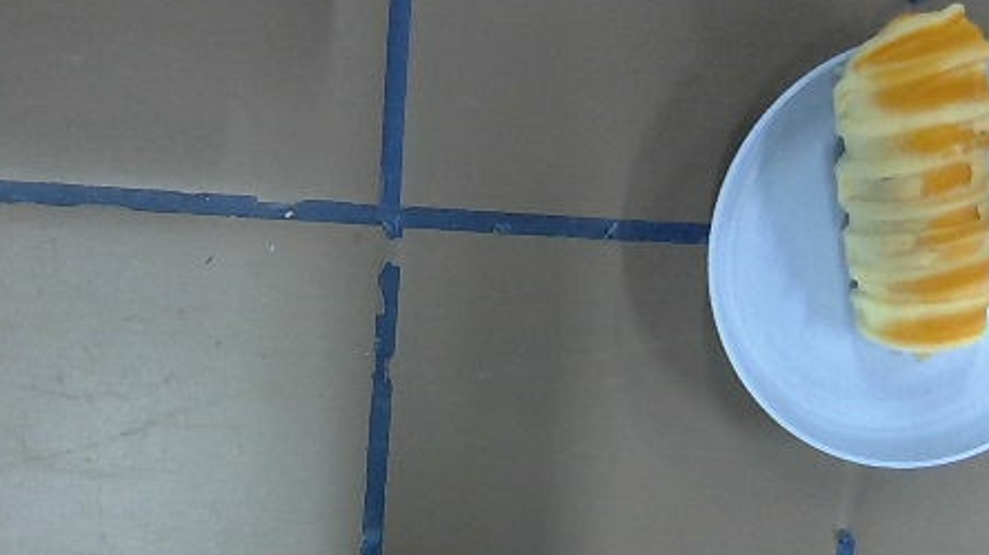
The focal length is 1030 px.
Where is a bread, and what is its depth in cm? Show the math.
Pixel: (918, 174)
Opposite edges: (914, 15), (924, 355)
Size in pixels = √((924 − 914)² + (355 − 15)²) = 340 px
True size ≈ 14.8 cm
Distance from the camera = focal length × true size ÷ size in pixels = 1030 × 14.8 ÷ 340 = 44.8 cm
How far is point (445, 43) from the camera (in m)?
0.471
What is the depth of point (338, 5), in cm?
46.5
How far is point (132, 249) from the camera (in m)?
0.476
